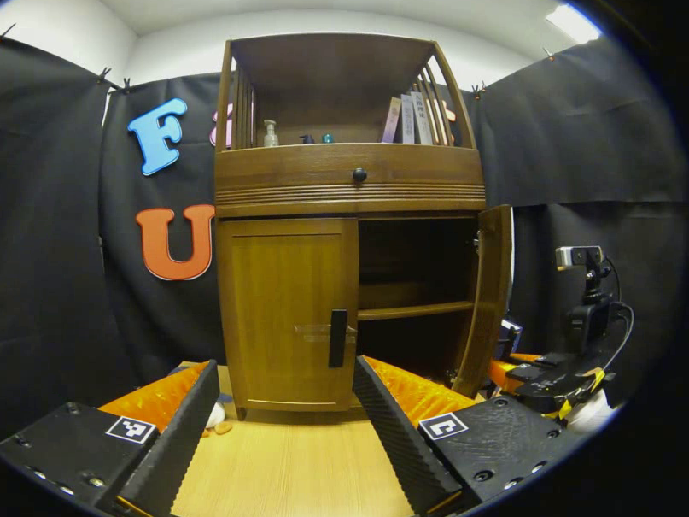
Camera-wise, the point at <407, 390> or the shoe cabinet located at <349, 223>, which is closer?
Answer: The point at <407, 390>.
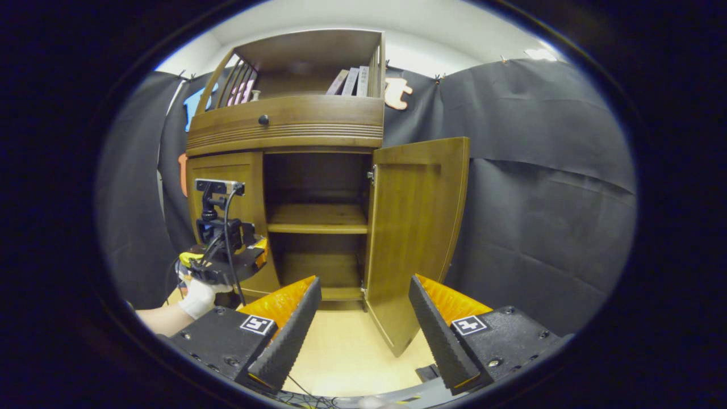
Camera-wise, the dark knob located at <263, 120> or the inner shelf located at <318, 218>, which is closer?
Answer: The dark knob.
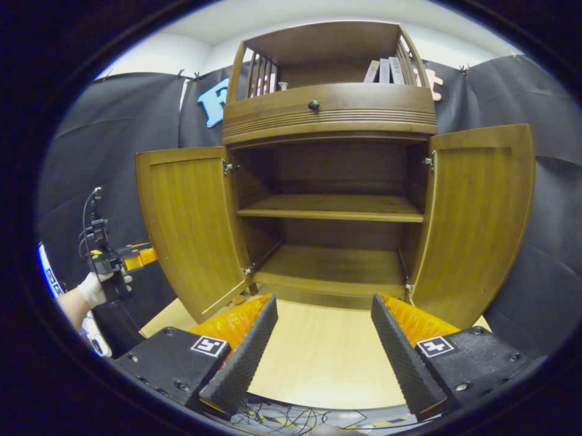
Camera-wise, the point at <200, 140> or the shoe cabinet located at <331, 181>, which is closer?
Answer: The shoe cabinet located at <331, 181>.
